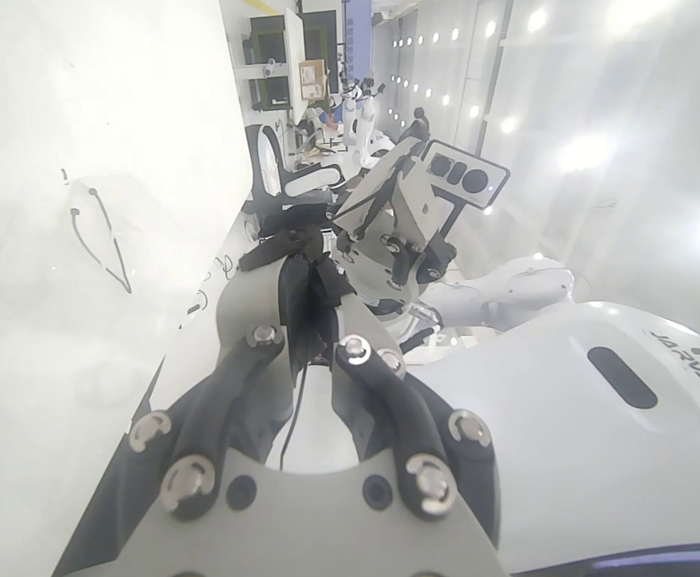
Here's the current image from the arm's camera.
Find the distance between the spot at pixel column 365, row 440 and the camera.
Around 9.0 cm.
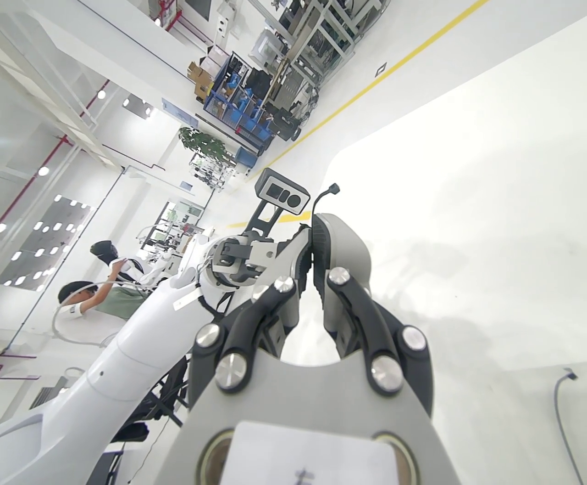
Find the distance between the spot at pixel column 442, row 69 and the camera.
Around 142.8 cm.
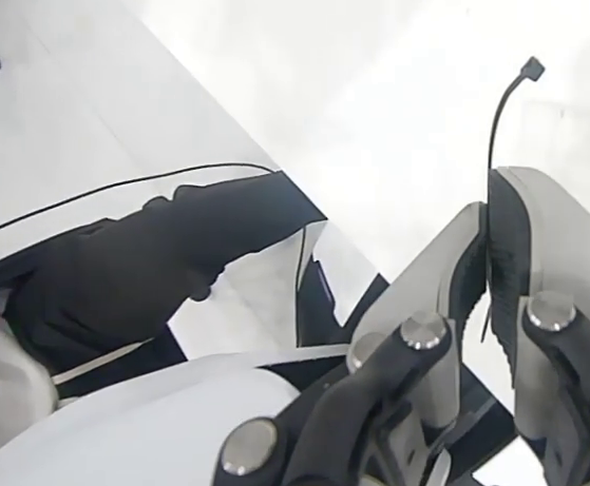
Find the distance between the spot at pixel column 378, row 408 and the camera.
Around 7.8 cm.
